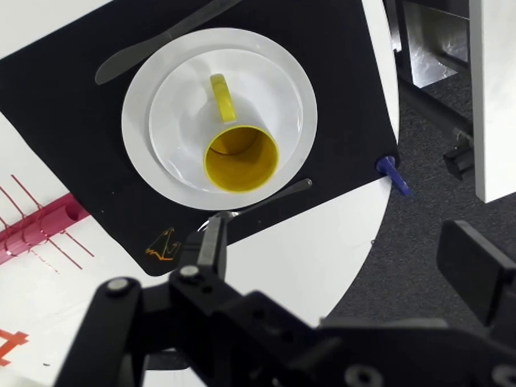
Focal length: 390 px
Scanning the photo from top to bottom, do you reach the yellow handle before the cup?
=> yes
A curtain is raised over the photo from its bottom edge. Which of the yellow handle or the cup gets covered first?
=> the cup
